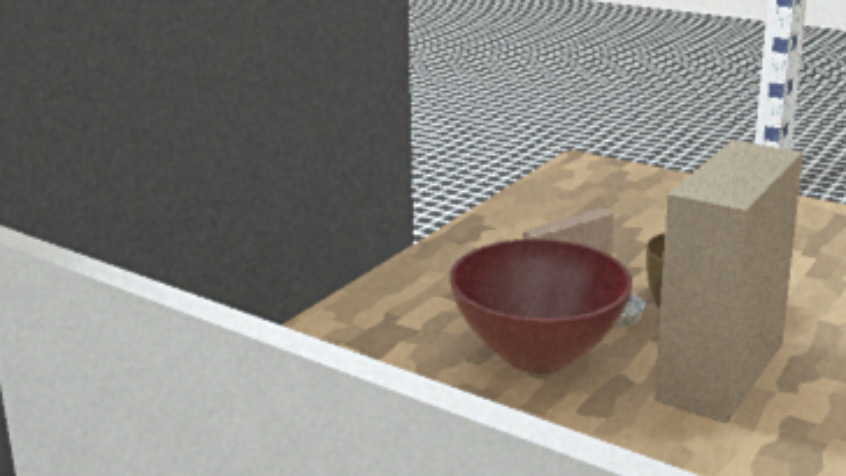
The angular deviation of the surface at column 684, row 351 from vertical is 0 deg.
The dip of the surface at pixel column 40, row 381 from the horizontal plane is 90 deg.
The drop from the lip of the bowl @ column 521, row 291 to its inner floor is 3.3 in.
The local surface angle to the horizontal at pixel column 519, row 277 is 61 deg.
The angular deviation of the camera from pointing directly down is 65 deg.
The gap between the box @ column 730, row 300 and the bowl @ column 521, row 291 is 1.6 in.
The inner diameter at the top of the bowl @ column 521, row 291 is 6.5 in.
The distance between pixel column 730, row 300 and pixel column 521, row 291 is 10.0 in.
